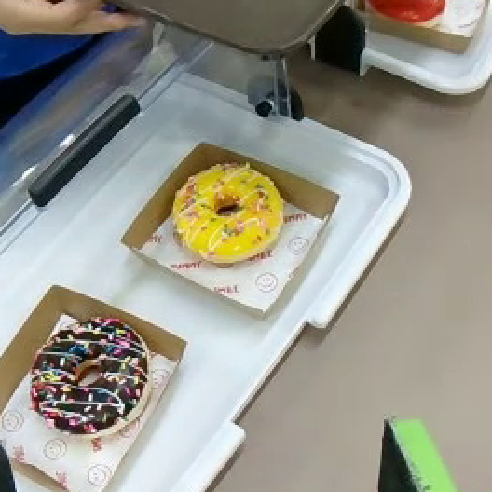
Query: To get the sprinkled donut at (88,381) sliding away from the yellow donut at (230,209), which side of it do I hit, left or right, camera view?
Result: Right
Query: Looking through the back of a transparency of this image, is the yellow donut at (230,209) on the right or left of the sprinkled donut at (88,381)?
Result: Left
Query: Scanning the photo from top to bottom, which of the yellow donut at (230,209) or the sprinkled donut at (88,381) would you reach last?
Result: The sprinkled donut
